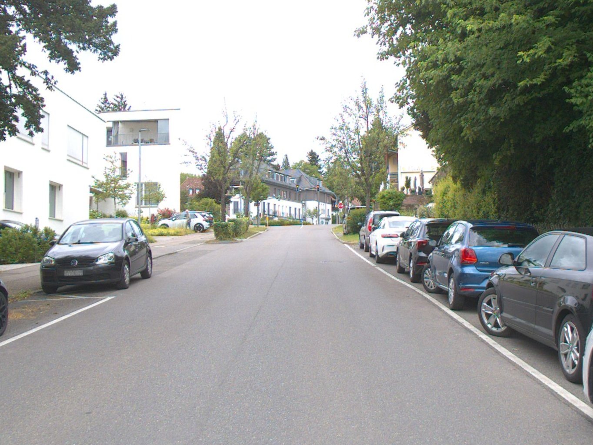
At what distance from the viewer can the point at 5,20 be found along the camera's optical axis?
12913 mm

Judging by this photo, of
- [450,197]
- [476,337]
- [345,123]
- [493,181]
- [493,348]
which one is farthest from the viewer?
[345,123]

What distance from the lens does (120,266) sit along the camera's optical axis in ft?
49.0

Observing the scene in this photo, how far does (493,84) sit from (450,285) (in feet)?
17.6

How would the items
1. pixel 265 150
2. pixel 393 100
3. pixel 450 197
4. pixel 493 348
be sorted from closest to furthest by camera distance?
pixel 493 348, pixel 393 100, pixel 450 197, pixel 265 150

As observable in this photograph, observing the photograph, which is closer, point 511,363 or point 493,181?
point 511,363

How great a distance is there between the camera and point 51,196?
39.5 metres

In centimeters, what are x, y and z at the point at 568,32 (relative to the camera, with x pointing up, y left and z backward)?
(329, -494, -1255)

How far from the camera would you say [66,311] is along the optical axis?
11511 mm

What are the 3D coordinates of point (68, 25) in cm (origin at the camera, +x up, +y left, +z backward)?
(337, 408, -1265)

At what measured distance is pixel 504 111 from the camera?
1446 centimetres

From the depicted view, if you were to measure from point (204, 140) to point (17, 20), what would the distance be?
81.2 feet

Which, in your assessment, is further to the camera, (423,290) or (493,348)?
(423,290)

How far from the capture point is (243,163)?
181 feet

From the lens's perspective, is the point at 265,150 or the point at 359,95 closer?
the point at 359,95

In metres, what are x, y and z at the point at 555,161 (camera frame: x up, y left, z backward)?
(1.46, -6.52, -17.39)

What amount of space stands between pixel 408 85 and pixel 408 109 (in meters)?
1.39

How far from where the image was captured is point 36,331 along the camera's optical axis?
9.47 m

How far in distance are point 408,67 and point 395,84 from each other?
250 centimetres

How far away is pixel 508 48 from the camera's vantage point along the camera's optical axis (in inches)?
582

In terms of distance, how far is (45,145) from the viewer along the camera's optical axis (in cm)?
3734

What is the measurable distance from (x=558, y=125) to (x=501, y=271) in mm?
7176

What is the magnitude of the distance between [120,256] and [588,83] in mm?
9771
